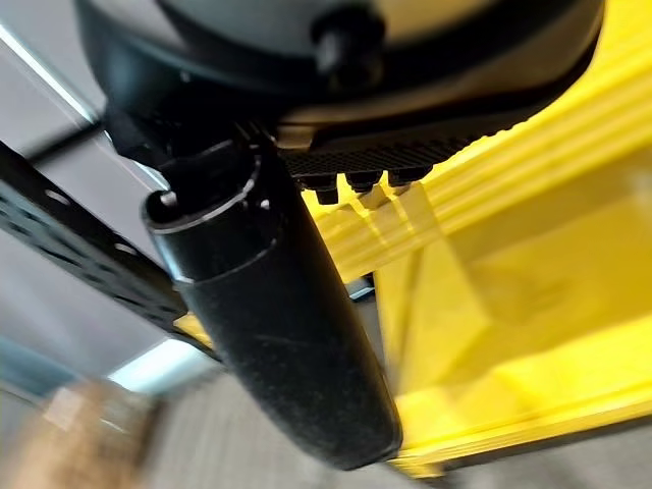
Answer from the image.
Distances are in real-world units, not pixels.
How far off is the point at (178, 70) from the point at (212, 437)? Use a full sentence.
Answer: The distance from the point at (212, 437) to the point at (178, 70) is 1.145 meters.
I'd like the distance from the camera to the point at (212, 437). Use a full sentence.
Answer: Looking through the camera, the point at (212, 437) is about 0.956 meters away.
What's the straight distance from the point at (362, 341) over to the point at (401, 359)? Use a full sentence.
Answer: The distance from the point at (362, 341) to the point at (401, 359) is 0.522 meters.
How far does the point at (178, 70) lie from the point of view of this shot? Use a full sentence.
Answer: The distance between the lens and the point at (178, 70) is 0.048 meters.
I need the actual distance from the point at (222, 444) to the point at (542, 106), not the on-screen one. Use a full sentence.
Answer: The vector from the point at (222, 444) to the point at (542, 106) has a length of 1.109 meters.
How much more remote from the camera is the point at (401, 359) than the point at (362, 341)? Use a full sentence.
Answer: From the viewpoint, the point at (401, 359) is farther than the point at (362, 341) by approximately 0.474 meters.
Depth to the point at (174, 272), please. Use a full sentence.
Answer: The z-distance from the camera to the point at (174, 272) is 0.061 meters.
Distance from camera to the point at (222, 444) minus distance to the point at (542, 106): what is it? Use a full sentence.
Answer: In this image, the point at (222, 444) is behind the point at (542, 106) by roughly 0.853 meters.
